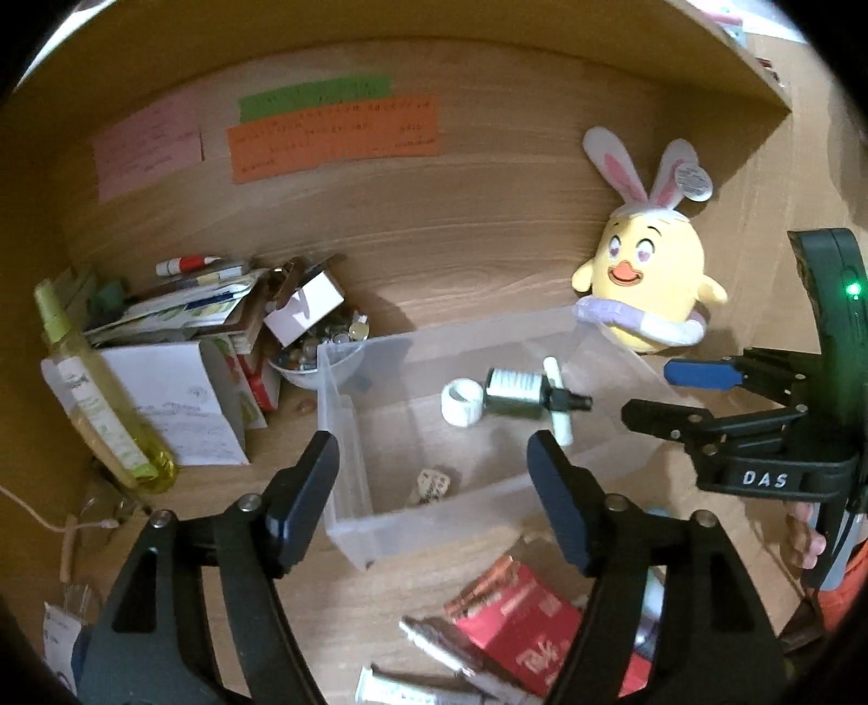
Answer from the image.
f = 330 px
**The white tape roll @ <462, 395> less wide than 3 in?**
Yes

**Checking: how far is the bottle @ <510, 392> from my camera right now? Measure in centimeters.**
26.4 cm

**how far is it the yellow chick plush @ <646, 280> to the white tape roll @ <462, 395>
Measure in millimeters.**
231 mm

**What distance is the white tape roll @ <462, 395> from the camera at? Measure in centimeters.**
29.7 cm

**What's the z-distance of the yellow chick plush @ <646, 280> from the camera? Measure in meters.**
0.298 m

